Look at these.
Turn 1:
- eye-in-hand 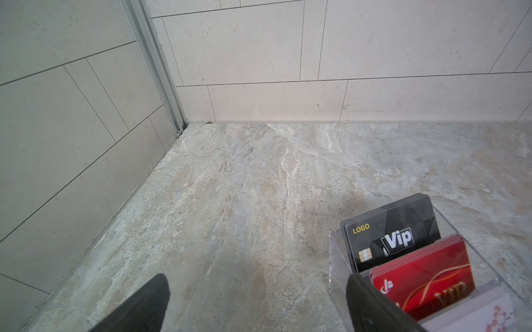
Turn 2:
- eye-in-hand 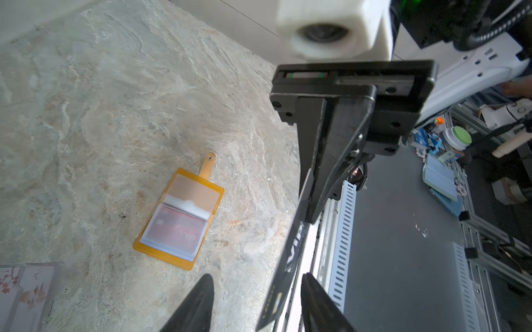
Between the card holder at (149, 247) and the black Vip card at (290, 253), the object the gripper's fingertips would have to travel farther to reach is the card holder.
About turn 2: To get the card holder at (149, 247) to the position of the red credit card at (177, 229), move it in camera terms 42 millimeters to the right, 23 millimeters up and 17 millimeters forward.
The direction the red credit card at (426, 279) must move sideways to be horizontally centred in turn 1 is left.
